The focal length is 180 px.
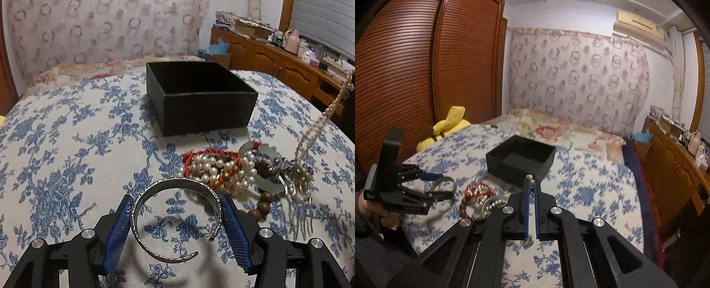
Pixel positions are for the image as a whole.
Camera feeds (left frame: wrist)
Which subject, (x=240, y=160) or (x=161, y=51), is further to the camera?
(x=161, y=51)

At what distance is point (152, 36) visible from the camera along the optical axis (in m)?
1.839

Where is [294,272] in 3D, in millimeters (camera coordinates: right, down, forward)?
(104, 112, 106)

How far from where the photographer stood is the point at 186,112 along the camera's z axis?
208mm

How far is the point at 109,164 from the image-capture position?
18.7 centimetres

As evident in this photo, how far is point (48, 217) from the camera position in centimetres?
13.0

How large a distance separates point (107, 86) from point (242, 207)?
31.6cm

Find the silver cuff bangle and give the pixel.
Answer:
(174, 217)

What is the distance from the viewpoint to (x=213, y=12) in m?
1.859

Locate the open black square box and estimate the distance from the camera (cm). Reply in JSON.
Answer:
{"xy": [201, 99], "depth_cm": 20.1}

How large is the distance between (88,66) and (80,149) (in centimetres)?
127.2

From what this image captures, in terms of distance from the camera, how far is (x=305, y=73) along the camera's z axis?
1068 mm

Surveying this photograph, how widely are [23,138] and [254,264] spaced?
0.310 meters

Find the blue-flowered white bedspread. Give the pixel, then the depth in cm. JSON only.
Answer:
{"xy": [58, 157], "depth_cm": 18.6}

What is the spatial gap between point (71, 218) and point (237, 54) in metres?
2.020

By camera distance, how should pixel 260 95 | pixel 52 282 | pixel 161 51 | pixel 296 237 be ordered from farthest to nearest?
pixel 161 51 → pixel 260 95 → pixel 296 237 → pixel 52 282

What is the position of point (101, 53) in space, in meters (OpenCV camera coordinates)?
(-0.848, -1.023, 1.740)

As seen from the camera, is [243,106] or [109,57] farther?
[109,57]

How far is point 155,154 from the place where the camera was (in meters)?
0.203

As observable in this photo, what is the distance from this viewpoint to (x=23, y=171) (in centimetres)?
16.3
